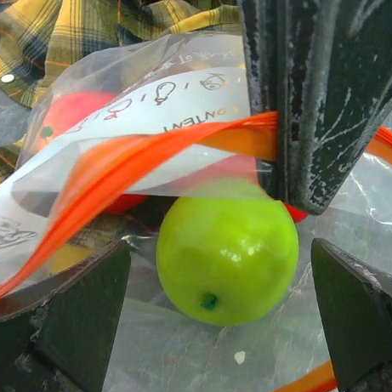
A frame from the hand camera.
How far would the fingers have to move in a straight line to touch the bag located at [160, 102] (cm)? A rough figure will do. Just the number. 7
